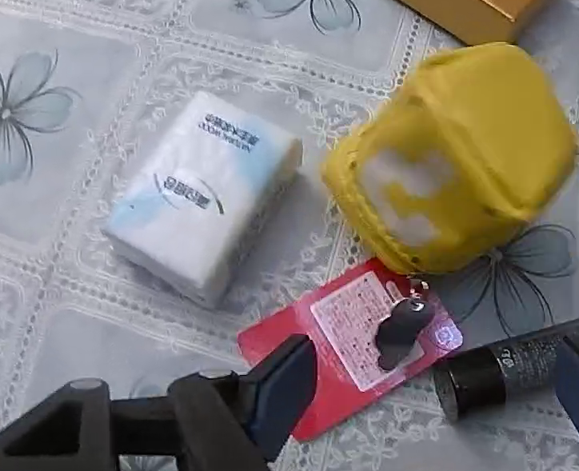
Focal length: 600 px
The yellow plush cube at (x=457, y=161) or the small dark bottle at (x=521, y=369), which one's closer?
the yellow plush cube
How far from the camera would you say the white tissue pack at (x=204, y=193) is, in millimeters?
roughly 233 millimetres
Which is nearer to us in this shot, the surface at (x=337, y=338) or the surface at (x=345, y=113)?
the surface at (x=337, y=338)
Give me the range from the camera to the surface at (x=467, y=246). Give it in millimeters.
roughly 208 millimetres
